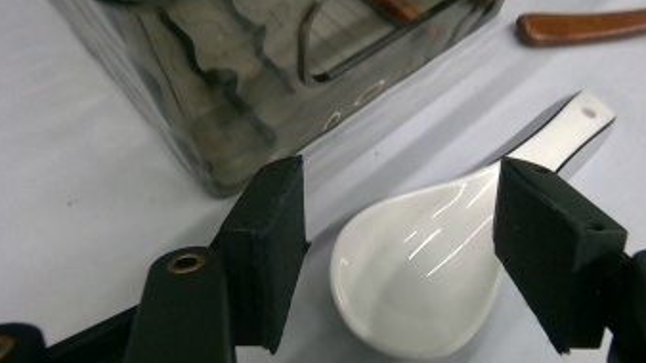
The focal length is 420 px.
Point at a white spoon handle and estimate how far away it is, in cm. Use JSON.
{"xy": [583, 119], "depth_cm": 16.2}
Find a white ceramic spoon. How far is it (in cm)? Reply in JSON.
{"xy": [417, 270], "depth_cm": 10.4}
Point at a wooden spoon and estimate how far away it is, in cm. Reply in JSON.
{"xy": [543, 29], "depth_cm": 17.7}
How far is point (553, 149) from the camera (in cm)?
15.3
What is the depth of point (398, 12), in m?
0.172
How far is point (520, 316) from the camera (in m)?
0.123
